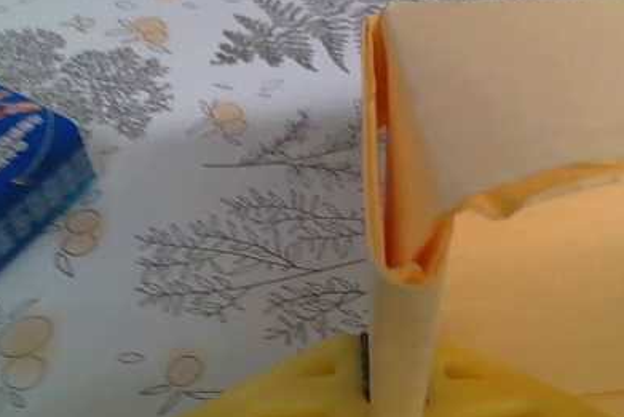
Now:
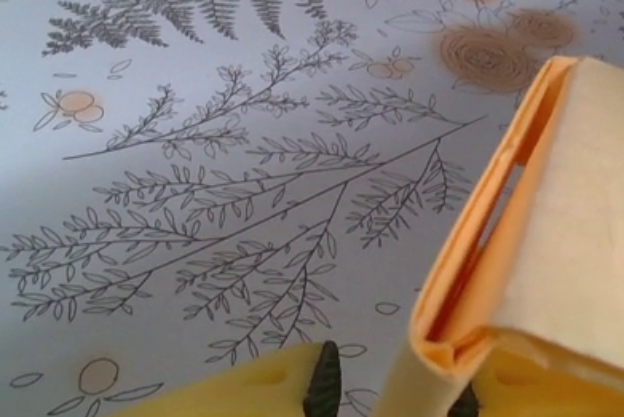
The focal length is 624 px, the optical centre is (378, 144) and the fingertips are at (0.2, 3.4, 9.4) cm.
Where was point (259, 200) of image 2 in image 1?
[358, 240]
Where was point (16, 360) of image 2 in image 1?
[127, 338]
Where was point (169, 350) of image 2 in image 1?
[246, 364]
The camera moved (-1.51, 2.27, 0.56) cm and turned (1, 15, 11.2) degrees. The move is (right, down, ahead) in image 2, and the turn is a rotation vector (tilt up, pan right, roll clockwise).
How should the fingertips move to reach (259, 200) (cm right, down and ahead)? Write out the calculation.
In image 1: (358, 240)
Lens distortion: small
Without the rotation = (358, 240) rotated by (-1, -15, -11.2) degrees = (211, 274)
Shift in y = 274 - 200 = 74 px
Pixels from centre = 274 - 144 = 130 px
Depth = (focal length × move down - pixels from centre × move ahead) / shift = (624 × 2.27 - 130 × 0.56) / 74 = (1416.48 - 72.8) / 74 = 1343.68 / 74 = 18.2 cm
Right of the camera = (x - centre x) × depth / focal length = (259 - 378) × 18.2 / 624 = -3.5 cm
Down from the camera = (y - centre y) × depth / focal length = (200 - 144) × 18.2 / 624 = 1.6 cm
Offset = (right, down, depth) - fingertips = (-3.5, 1.6, 18.2) - (0.2, 3.4, 9.4) = (-3.7, -1.8, 8.8) cm
Between the fingers? no
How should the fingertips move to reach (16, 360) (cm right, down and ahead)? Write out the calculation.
In image 1: (127, 338)
Lens distortion: small
Without the rotation = (127, 338) rotated by (-1, -15, -11.2) degrees = (-38, 450)
Shift in y = 450 - 360 = 90 px
Pixels from centre = 450 - 144 = 306 px
Depth = (focal length × move down - pixels from centre × move ahead) / shift = (624 × 2.27 - 306 × 0.56) / 90 = (1416.48 - 171.36) / 90 = 1245.12 / 90 = 13.8 cm
Right of the camera ≈ -8.1 cm
Down from the camera ≈ 4.9 cm
Offset = (right, down, depth) - fingertips = (-8.1, 4.9, 13.8) - (0.2, 3.4, 9.4) = (-8.3, 1.5, 4.4) cm
Between the fingers? no
